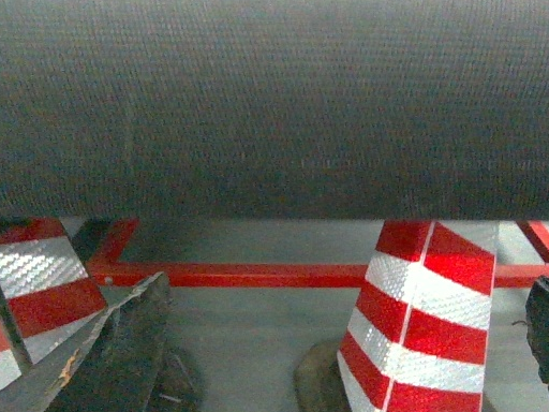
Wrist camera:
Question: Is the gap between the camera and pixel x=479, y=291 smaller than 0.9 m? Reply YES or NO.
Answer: YES.

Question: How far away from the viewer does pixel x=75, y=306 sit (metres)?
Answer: 0.622 m.

